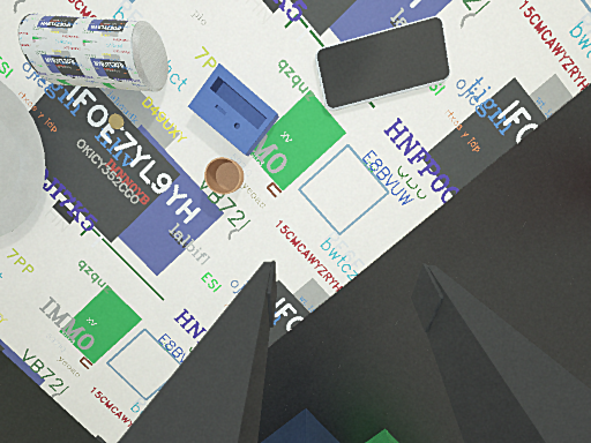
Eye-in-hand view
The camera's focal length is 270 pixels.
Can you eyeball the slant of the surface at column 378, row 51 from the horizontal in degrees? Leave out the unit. 0
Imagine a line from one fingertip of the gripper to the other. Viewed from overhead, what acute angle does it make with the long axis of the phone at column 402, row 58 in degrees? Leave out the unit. 15
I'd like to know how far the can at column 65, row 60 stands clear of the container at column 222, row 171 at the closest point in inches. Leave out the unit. 4
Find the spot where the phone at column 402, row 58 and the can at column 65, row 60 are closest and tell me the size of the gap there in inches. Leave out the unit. 7
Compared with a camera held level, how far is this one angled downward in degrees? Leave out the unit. 81
